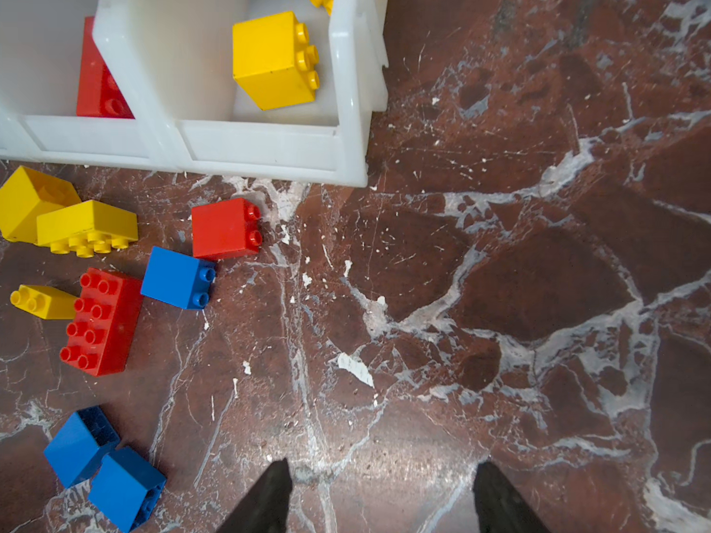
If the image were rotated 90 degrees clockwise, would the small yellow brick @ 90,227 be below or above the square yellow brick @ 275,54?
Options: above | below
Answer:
above
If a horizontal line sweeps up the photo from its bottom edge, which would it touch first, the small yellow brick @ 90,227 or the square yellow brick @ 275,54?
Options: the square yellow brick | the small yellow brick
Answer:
the small yellow brick
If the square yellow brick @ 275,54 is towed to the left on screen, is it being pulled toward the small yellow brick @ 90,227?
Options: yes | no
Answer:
yes
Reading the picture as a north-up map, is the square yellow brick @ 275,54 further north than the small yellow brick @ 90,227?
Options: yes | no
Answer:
yes
